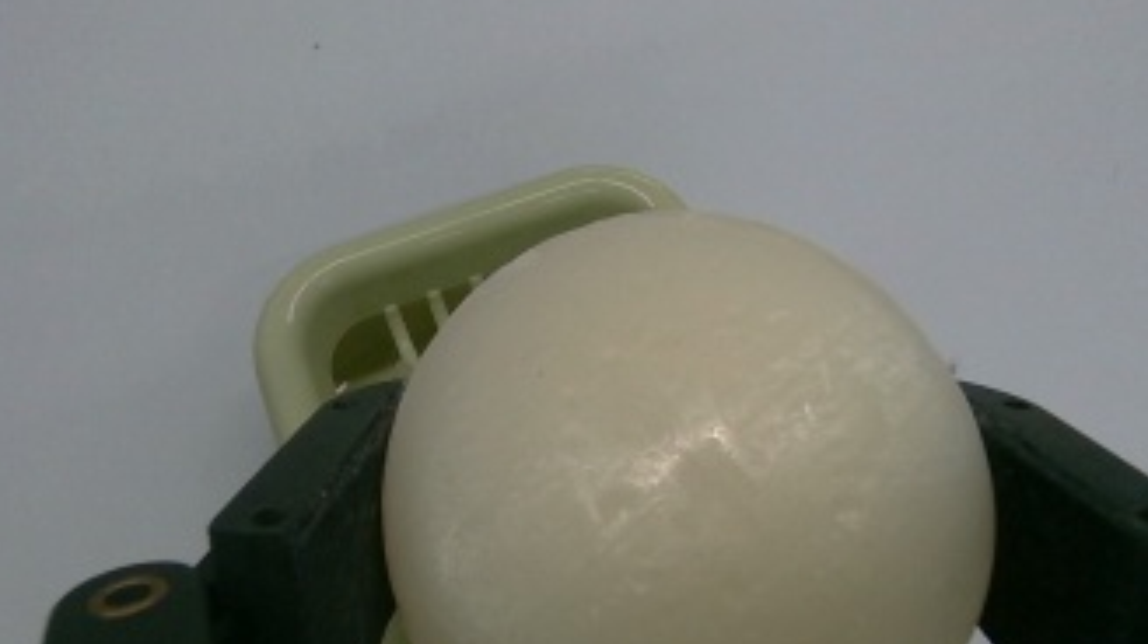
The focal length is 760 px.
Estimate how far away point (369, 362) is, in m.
0.153
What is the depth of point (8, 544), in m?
0.145
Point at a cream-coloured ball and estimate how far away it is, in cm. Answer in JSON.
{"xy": [687, 516], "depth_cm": 6.8}
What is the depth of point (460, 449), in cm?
7.4
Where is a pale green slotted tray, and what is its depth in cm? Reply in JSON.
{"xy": [362, 302], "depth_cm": 14.2}
